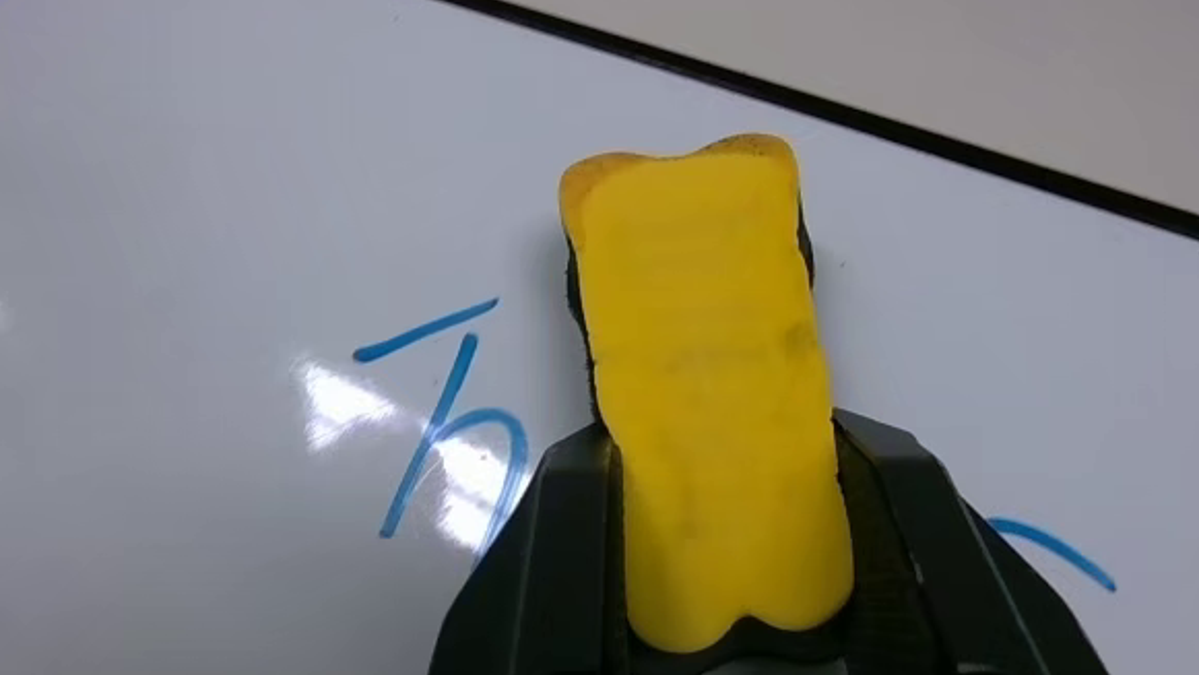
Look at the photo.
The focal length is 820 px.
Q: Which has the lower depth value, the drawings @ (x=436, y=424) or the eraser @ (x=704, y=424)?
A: The eraser.
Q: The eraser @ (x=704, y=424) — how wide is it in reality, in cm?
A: 2.7 cm.
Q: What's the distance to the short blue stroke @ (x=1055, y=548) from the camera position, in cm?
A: 10.6 cm.
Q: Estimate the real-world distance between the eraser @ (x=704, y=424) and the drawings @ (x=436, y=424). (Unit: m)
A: 0.047 m.
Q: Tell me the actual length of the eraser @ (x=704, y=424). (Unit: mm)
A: 64 mm.
